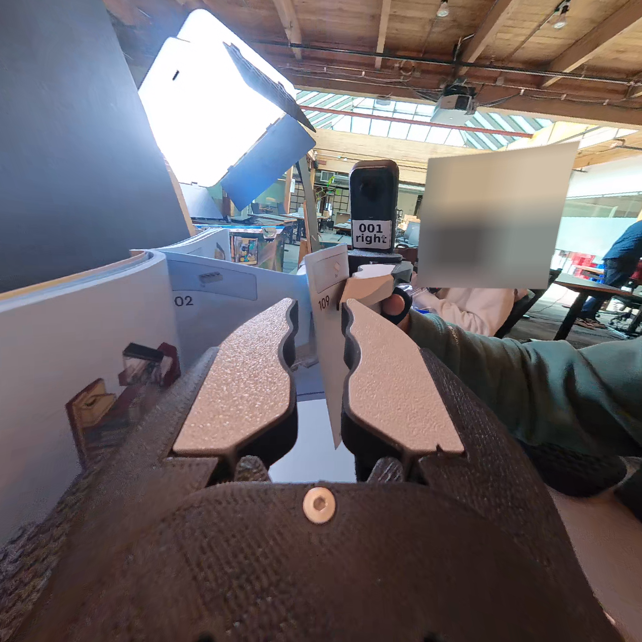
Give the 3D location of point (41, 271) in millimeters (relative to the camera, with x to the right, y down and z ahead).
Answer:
(-123, -22, 119)

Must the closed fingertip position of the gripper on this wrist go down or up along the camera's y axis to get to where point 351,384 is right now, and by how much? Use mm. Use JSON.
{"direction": "down", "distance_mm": 28}

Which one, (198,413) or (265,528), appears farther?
(198,413)

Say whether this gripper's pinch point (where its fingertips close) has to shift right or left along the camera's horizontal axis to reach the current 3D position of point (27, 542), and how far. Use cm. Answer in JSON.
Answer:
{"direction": "left", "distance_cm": 10.1}

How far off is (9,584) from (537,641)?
0.476 ft

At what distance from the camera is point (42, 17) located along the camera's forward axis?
14.7 centimetres

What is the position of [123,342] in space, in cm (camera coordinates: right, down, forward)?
(-9.1, 1.0, 12.4)

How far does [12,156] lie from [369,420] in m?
0.18

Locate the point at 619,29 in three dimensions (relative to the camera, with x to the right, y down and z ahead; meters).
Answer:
(3.125, -3.052, 2.818)

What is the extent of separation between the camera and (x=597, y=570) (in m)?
0.29

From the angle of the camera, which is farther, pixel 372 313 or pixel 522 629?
pixel 372 313

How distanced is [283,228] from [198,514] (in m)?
0.62

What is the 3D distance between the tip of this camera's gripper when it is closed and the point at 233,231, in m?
0.46

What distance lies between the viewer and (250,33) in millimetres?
3958

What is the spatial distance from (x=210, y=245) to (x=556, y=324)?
482.6 cm

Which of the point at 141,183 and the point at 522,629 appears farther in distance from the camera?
the point at 141,183

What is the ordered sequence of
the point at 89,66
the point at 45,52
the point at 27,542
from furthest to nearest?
1. the point at 89,66
2. the point at 45,52
3. the point at 27,542

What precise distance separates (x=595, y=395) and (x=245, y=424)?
439mm

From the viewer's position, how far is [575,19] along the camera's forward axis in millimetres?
3072

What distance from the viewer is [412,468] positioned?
0.206 ft

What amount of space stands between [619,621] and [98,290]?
50.2 centimetres

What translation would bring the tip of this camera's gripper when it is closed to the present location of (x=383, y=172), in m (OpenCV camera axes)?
(0.055, -0.122, 0.093)

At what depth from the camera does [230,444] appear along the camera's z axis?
6.4cm

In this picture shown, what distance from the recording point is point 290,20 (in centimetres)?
343.7

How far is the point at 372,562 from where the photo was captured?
43mm

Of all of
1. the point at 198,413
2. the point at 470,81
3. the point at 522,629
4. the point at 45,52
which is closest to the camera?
the point at 522,629

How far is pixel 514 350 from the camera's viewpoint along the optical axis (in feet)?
1.14
